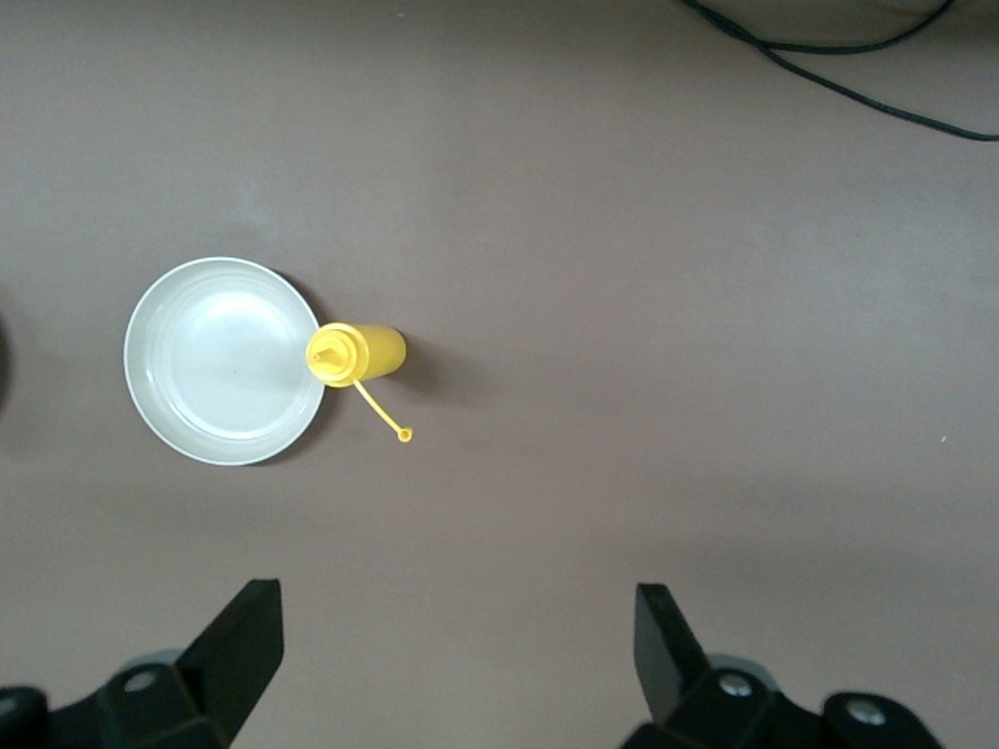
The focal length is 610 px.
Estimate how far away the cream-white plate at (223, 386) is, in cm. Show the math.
Real size ≈ 19.8 cm
Opposite edges: (212, 257), (233, 464)
Apparent size = √((233 − 212)² + (464 − 257)²) = 208 px
Distance from the camera = focal length × real size / apparent size = 610 × 19.8 / 208 = 58.1 cm
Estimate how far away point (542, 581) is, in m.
0.60
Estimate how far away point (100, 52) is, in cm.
57.5
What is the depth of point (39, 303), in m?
0.60
